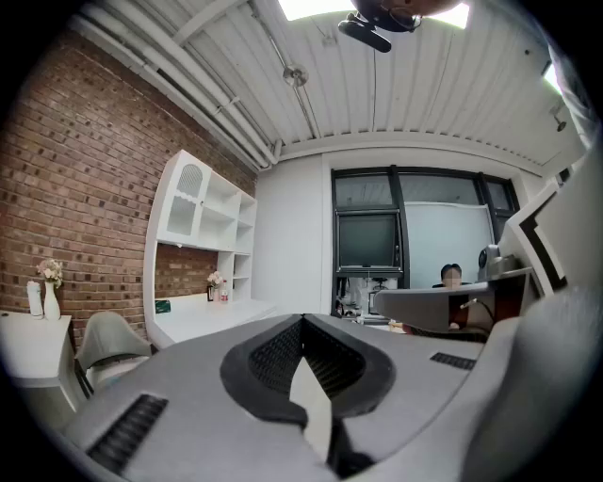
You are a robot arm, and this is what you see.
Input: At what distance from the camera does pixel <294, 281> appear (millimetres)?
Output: The estimated depth of pixel <294, 281> from the camera is 1696 millimetres.
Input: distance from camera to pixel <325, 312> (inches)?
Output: Pixel <325, 312> is at a depth of 60.0 inches.
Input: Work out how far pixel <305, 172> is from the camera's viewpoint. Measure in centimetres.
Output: From the viewpoint of this photo, pixel <305, 172> is 195.2 centimetres away.
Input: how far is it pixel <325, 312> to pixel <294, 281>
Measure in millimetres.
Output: As the crow flies, pixel <325, 312> to pixel <294, 281> is 513 millimetres.
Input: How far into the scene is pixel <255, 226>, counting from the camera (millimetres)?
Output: Pixel <255, 226> sits 2000 millimetres from the camera.
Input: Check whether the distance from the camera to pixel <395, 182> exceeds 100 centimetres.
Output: yes
